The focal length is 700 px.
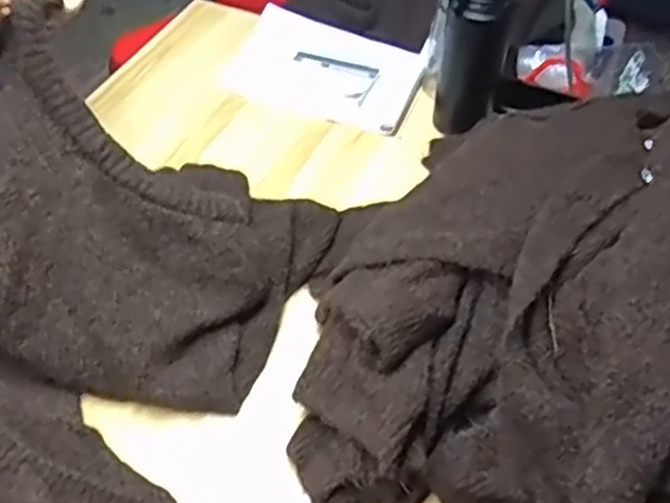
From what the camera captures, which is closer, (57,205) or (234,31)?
(57,205)

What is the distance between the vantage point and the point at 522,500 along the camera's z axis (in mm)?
628

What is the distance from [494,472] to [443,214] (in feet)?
0.851

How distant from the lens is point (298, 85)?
1.083m

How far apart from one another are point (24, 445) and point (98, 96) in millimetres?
687

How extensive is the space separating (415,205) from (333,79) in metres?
0.383

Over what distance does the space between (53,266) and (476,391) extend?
43.8cm

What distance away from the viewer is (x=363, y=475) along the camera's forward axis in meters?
0.617

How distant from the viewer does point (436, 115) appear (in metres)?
1.017

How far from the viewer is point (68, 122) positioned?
0.702 m

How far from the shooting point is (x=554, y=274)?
0.618 m

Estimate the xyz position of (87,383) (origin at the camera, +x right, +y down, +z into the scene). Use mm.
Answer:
(-252, 134, 703)

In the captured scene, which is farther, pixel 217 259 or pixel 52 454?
pixel 217 259

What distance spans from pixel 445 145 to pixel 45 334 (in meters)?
0.554

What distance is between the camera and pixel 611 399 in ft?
1.778

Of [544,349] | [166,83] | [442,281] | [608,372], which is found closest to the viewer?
[608,372]

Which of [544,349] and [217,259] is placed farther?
[217,259]

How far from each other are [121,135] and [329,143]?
0.386 meters

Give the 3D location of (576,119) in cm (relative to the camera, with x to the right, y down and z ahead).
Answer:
(25.8, -13.9, 77.8)

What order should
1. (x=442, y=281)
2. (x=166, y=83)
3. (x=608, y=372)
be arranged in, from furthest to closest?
(x=166, y=83), (x=442, y=281), (x=608, y=372)

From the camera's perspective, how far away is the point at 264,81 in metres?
1.090

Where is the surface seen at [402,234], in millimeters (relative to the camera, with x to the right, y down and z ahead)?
(68, -17, 730)

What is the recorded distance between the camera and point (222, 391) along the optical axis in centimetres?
71.1
